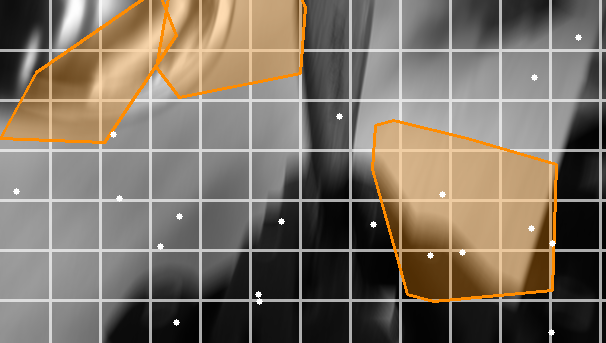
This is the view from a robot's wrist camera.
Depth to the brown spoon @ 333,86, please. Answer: Approx. 8.5 cm.
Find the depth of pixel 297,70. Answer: Approx. 17.1 cm.
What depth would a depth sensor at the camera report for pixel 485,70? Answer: Approx. 20.5 cm.
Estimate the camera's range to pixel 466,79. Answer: Approx. 19.9 cm.
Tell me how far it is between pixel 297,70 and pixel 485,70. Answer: Approx. 12.9 cm.
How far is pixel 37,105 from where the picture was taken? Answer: Approx. 13.5 cm.
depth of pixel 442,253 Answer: Approx. 6.6 cm.
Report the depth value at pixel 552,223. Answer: Approx. 29.8 cm.
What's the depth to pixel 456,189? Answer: Approx. 17.9 cm.
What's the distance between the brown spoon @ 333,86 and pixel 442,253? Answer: Approx. 5.0 cm.
